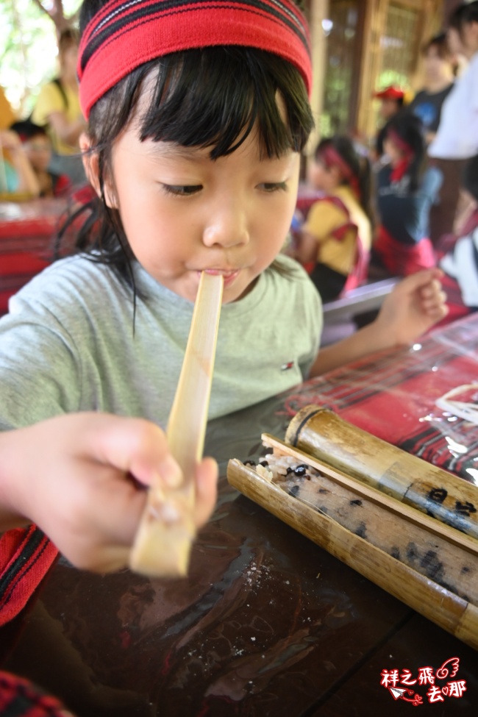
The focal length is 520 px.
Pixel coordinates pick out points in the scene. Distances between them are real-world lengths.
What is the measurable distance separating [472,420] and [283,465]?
333 millimetres

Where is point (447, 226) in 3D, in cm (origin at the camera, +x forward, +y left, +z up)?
(326, -130, 83)

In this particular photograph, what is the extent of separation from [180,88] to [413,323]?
768 millimetres

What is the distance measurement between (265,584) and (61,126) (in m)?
3.00

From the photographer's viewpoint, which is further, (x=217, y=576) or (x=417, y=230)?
(x=417, y=230)

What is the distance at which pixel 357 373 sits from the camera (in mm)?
927

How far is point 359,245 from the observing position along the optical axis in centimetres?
243

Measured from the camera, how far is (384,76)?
5.50 meters

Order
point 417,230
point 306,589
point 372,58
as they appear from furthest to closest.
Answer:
point 372,58 → point 417,230 → point 306,589

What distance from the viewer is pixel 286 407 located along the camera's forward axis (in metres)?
0.81

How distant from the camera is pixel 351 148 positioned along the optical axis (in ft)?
8.79

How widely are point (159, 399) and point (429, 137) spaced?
9.70 feet

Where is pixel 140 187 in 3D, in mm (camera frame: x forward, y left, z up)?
(627, 118, 205)

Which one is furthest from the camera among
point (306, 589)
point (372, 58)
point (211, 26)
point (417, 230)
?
point (372, 58)

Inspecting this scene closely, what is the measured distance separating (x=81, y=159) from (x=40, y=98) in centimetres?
257

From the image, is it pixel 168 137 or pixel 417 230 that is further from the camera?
pixel 417 230

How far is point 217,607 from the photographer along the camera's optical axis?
0.46 metres

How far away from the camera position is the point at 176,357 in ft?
2.95

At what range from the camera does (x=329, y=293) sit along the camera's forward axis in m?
2.42

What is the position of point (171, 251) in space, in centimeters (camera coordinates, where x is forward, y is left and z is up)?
(67, 9, 14)

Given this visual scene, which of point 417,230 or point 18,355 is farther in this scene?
point 417,230

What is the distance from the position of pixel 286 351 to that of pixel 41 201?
1.90 metres

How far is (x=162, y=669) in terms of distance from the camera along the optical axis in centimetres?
41
